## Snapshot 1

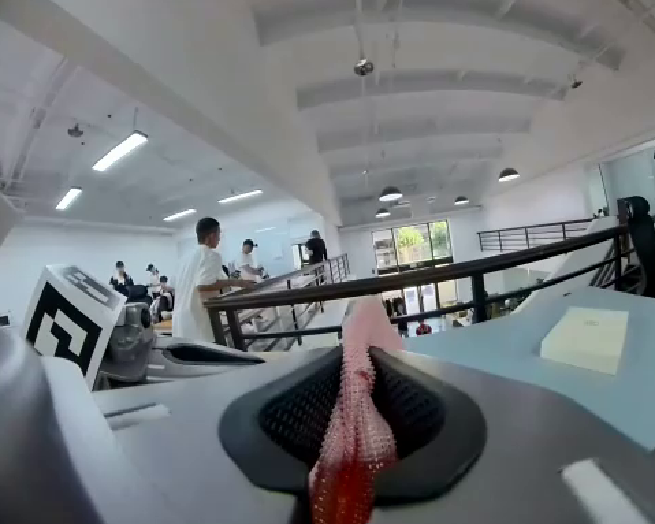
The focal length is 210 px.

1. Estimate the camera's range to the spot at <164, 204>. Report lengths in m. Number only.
5.94
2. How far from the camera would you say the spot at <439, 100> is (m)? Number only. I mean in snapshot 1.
3.05
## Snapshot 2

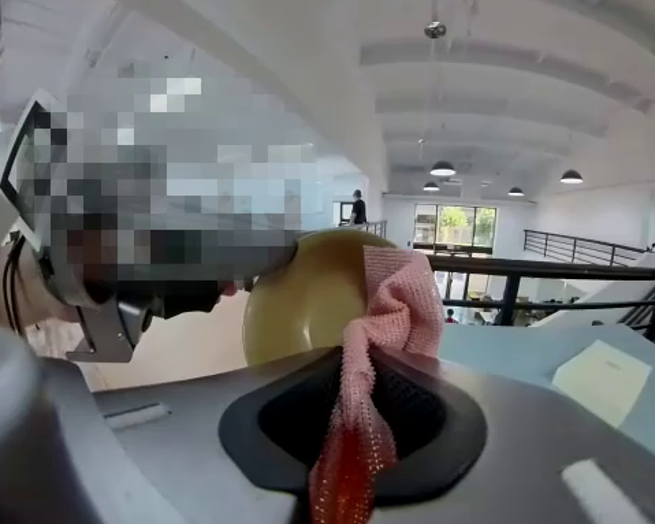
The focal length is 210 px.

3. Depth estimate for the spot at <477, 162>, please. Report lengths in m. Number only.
5.48
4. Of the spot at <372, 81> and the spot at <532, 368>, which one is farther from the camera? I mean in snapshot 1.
spot at <372, 81>
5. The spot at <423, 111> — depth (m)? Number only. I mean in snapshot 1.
3.46
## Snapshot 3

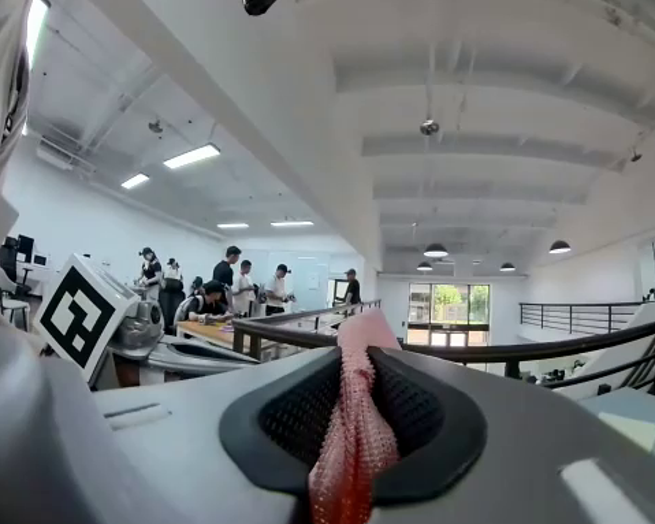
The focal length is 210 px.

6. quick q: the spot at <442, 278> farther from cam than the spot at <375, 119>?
yep
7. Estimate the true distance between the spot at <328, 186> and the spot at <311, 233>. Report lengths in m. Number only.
4.03
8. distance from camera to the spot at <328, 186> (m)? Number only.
2.42
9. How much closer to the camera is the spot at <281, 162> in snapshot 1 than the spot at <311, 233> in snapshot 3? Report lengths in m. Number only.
3.91
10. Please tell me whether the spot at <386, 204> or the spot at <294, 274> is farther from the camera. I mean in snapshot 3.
spot at <294, 274>
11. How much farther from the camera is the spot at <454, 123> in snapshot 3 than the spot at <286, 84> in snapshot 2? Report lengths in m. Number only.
1.15
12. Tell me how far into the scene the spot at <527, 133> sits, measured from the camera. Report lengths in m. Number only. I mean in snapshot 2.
3.25
